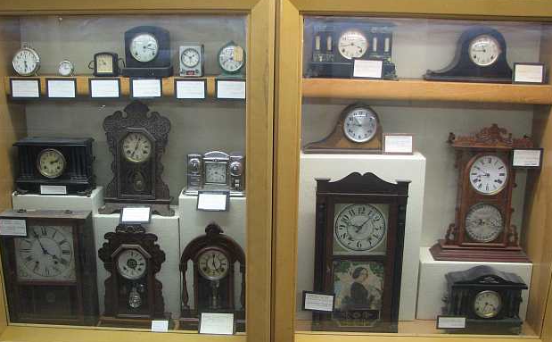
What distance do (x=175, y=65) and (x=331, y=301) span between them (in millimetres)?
794

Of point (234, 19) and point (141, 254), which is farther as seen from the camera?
point (141, 254)

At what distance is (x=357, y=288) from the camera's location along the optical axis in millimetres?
1478

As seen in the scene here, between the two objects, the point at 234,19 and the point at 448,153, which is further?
the point at 448,153

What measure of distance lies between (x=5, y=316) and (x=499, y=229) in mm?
1453

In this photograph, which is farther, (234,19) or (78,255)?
(78,255)

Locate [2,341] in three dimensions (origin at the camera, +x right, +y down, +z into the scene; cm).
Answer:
(-75, 46, 138)

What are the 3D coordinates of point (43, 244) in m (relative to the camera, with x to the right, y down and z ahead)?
(-0.67, 0.21, 1.46)

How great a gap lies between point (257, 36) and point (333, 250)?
65cm

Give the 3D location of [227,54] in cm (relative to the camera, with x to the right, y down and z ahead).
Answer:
(-12, -29, 127)

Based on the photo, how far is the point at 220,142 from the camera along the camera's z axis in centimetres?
137

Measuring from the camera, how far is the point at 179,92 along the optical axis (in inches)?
53.4

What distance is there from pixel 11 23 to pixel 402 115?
1060 mm

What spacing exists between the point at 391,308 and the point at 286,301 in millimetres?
371

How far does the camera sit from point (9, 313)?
1424 millimetres

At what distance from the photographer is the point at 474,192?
1512 mm

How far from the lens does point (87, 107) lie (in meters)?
1.39

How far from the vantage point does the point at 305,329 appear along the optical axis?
1.42m

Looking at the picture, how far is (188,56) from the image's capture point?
52.1 inches

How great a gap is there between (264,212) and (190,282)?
0.40 meters

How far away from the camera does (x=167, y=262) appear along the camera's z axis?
1478 mm
